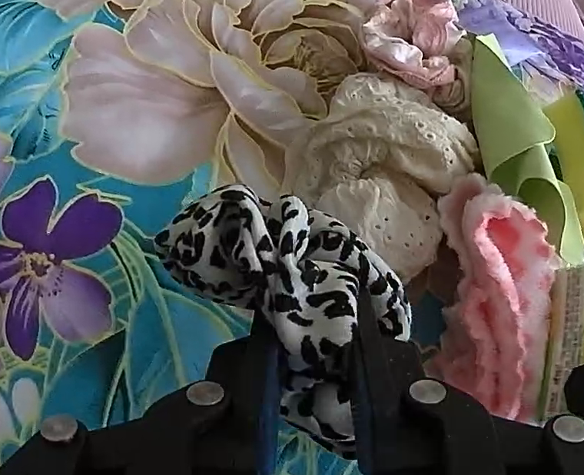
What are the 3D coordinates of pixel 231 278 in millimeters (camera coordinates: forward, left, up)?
(107, 14, -9)

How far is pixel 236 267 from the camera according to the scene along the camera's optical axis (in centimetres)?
10.5

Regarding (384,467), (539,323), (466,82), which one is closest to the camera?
(384,467)

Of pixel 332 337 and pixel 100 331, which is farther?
pixel 100 331

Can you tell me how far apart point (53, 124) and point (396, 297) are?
17.8 cm

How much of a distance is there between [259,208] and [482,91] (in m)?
0.148

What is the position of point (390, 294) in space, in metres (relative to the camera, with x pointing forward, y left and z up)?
(0.112, -0.024, -0.014)

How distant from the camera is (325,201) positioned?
0.562ft

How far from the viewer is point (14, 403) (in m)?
0.139

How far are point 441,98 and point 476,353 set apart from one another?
0.426ft

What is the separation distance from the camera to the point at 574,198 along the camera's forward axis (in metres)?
0.189

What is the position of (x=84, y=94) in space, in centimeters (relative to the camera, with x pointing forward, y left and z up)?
(21.2, 10.4, 6.8)

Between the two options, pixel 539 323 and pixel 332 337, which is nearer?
pixel 332 337

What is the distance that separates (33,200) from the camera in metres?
0.178

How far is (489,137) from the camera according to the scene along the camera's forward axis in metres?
0.185

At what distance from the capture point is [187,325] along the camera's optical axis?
170 millimetres

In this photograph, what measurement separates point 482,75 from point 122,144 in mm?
174

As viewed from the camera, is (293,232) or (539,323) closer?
(293,232)

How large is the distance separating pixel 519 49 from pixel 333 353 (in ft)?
0.958

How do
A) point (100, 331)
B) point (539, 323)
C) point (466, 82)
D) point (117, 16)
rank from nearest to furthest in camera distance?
point (539, 323)
point (100, 331)
point (466, 82)
point (117, 16)

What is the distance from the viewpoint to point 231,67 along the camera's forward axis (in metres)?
0.240

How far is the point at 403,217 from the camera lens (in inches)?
6.78

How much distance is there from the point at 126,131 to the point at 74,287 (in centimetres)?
8.0
